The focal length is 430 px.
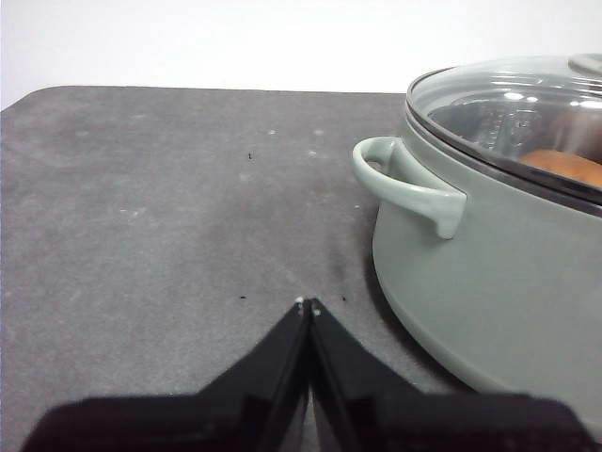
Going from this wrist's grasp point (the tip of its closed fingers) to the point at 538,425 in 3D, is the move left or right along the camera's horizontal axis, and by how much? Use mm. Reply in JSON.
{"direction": "right", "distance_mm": 28}

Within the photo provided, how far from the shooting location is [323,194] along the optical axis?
0.441m

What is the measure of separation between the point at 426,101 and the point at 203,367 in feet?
0.715

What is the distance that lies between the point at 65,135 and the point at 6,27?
0.957 feet

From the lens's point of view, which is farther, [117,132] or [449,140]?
[117,132]

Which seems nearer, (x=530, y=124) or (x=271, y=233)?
(x=530, y=124)

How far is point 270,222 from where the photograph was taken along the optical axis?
1.284ft

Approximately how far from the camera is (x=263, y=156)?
0.511 m

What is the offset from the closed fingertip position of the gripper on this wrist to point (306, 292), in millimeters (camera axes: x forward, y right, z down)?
(182, -1, 22)

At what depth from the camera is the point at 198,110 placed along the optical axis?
638 mm

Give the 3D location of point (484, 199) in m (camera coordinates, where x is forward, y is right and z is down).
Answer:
(0.188, 0.078, -0.012)

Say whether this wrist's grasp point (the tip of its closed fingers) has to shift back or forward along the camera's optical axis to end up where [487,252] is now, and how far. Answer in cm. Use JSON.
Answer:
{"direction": "forward", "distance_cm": 6.1}

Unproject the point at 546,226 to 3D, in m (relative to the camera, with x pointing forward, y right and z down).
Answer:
(0.172, 0.095, 0.000)

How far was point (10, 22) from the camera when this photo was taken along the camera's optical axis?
0.663 metres

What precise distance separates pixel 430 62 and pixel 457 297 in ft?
2.074

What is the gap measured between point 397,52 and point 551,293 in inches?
25.23

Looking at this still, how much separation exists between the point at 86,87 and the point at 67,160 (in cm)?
29.4

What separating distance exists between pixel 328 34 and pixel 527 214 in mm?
618

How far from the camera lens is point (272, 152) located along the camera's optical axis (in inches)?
20.71

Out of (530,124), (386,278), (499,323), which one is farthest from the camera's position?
(530,124)

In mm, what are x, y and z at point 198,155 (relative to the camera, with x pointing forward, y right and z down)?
(505, -130, -84)

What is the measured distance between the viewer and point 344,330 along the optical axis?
10.7 centimetres

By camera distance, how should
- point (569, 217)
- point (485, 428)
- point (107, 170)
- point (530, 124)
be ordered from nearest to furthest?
1. point (485, 428)
2. point (569, 217)
3. point (530, 124)
4. point (107, 170)

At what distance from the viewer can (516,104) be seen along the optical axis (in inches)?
12.69

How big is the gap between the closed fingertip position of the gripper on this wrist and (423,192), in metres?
0.091

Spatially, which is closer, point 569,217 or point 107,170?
point 569,217

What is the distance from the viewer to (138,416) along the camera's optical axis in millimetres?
54
